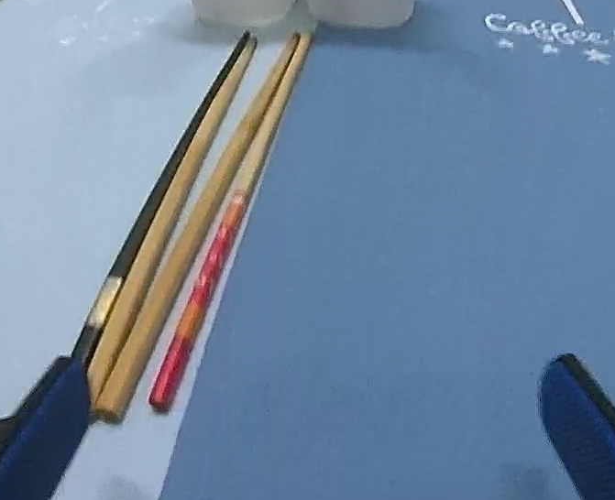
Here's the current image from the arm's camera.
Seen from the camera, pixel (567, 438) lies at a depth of 100 millimeters.
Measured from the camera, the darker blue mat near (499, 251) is 185 millimeters away.
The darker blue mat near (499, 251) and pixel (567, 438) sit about 94 millimeters from each other.
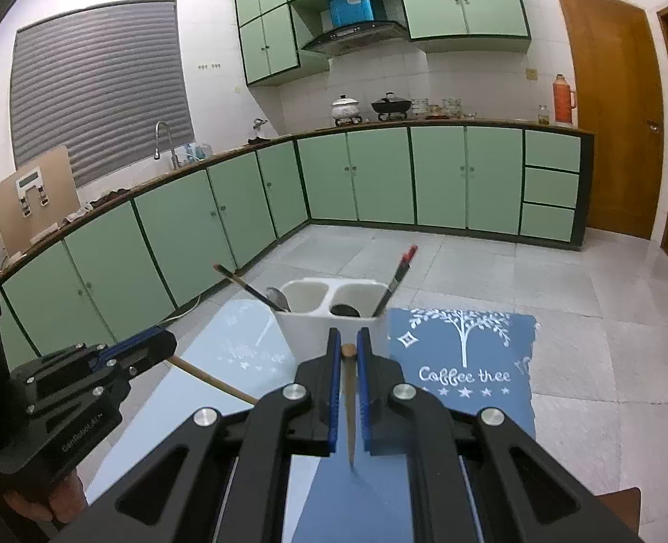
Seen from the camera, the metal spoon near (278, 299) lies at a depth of 378 millimeters.
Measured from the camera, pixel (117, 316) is 1174 millimeters away.
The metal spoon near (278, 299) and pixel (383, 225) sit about 1832 millimeters from each other.
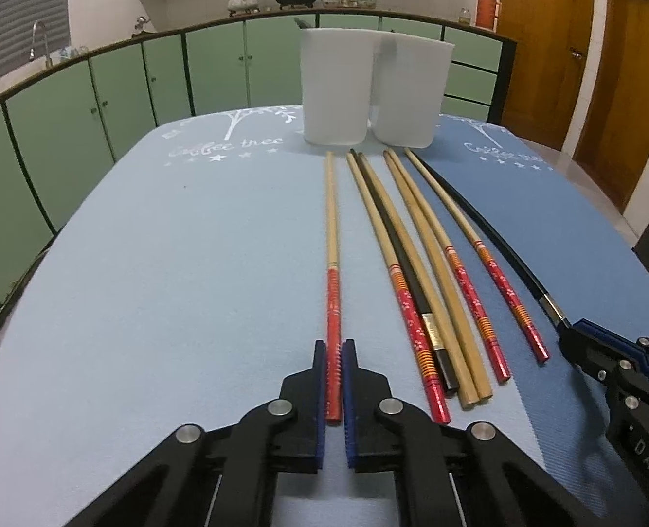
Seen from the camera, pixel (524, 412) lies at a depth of 101 millimeters.
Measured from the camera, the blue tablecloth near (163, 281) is 159 millimeters away.
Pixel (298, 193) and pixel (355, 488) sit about 194 millimeters from each other.
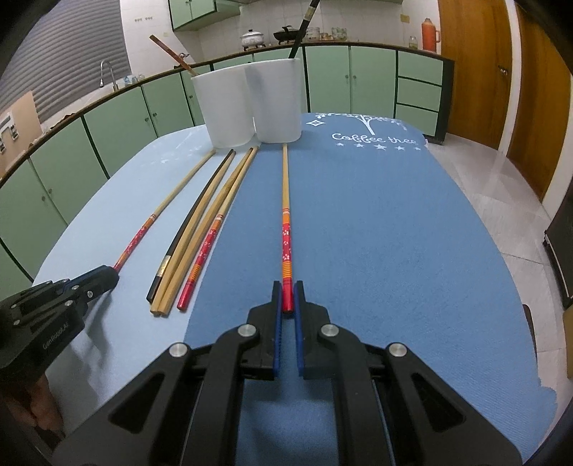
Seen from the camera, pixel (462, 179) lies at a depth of 1076 millimeters.
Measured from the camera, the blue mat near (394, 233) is 157 millimeters away.
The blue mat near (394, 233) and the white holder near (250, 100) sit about 247 millimeters from each other.
